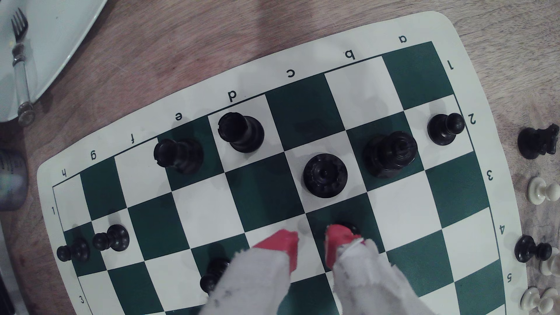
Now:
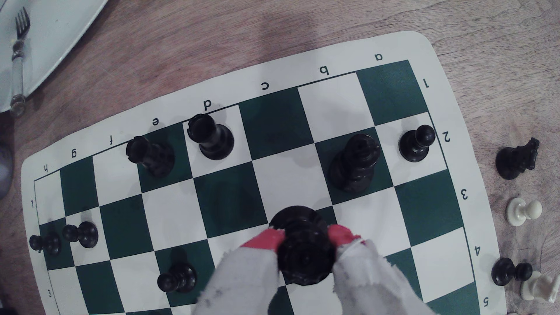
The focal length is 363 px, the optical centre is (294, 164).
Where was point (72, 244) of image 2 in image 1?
[103, 251]
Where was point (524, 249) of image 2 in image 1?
[544, 226]
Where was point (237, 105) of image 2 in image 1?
[264, 95]
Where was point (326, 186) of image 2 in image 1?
[360, 173]
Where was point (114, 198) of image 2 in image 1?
[142, 199]
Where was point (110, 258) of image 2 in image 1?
[144, 259]
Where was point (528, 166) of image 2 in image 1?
[548, 151]
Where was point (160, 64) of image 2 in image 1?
[176, 55]
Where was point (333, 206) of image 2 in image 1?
[368, 192]
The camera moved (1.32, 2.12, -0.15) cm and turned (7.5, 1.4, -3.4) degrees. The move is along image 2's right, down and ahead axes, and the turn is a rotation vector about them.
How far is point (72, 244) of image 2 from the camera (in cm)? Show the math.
Same point in image 1: (103, 251)
Lens distortion: too large to triangulate
Depth by eye ≈ 20.5 cm
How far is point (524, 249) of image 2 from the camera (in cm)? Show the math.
Same point in image 1: (544, 226)
Lens distortion: too large to triangulate
Depth by eye ≈ 18.7 cm
